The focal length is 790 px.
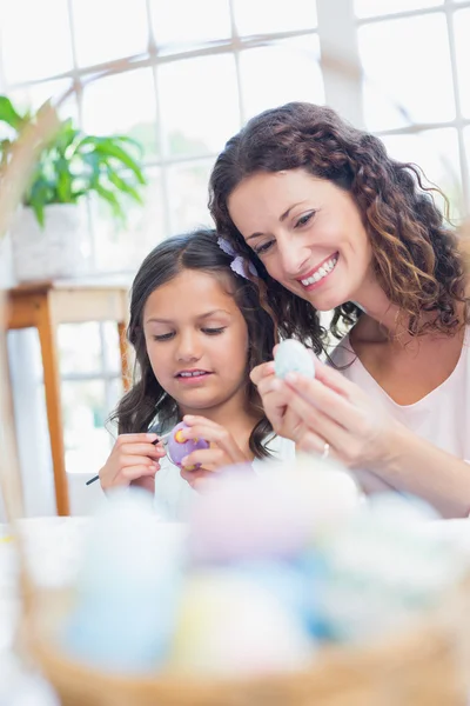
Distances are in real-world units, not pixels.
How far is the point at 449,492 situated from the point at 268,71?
191 centimetres

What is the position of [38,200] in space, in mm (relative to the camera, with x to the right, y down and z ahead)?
(-605, -468, 2428)

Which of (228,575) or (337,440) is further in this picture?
(337,440)

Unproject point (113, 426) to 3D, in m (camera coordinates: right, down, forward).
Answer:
(-0.40, 0.24, 2.63)

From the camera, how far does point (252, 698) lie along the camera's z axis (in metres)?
0.32

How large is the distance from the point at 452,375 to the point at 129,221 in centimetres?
179

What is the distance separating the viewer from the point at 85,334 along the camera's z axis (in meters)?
2.96

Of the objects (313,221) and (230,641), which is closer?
(230,641)

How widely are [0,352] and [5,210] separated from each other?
0.09m

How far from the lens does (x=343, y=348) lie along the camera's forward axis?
1487 mm

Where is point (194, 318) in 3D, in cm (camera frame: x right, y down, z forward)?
(-6, -5, 118)

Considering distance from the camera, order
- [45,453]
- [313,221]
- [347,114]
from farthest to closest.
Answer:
1. [45,453]
2. [347,114]
3. [313,221]

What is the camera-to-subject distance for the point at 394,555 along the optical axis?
15.3 inches

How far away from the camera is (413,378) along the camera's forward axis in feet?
4.63

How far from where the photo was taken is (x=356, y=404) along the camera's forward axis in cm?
79

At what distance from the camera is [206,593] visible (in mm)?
371

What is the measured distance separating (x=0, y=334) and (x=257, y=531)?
184 millimetres

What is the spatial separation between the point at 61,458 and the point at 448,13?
5.58 ft

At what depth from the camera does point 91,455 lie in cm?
312

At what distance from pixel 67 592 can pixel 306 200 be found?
788 millimetres

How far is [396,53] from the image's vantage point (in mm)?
2398

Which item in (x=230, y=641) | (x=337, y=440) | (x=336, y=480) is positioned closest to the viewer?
(x=230, y=641)

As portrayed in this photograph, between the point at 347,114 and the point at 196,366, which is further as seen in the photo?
the point at 347,114
